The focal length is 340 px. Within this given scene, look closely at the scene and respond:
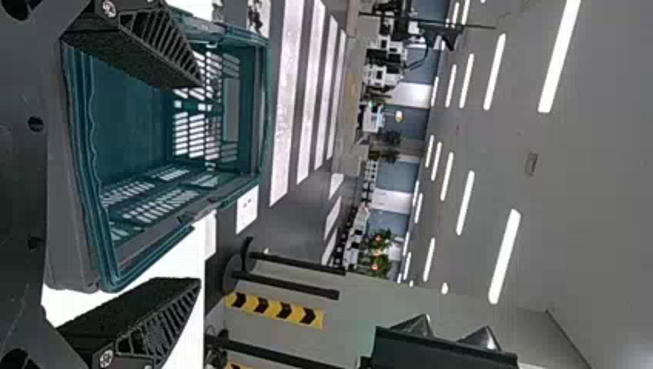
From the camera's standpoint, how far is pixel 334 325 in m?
2.50

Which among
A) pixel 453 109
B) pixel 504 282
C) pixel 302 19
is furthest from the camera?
pixel 453 109

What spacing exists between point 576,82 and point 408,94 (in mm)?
9102

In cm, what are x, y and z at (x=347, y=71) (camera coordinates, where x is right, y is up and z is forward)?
(40.9, 221.4, 660.7)

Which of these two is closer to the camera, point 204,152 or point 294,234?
point 204,152

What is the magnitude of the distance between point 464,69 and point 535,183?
5921 mm

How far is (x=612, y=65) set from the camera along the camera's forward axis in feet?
8.59

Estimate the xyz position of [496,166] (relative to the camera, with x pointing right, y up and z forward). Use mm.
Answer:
(2516, 240, 4922)

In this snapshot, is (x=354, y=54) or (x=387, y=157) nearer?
(x=354, y=54)

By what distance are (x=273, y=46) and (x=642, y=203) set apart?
9.310 feet

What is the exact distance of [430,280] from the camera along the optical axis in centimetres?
831.3

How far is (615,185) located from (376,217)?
10203mm

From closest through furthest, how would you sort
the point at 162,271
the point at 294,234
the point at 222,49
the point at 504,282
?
the point at 222,49 < the point at 162,271 < the point at 504,282 < the point at 294,234

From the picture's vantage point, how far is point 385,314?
2.68m

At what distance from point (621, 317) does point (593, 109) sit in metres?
1.64

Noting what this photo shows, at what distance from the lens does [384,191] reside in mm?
12392

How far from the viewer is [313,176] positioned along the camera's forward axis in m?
5.16

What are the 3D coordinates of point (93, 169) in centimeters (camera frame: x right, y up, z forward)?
(-14.9, 0.8, 21.1)

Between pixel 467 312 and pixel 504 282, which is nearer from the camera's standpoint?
pixel 467 312

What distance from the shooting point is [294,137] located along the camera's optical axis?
3857 mm

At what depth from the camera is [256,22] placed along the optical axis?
7.849 ft

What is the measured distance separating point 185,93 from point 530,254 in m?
3.83

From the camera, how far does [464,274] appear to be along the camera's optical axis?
221.95 inches
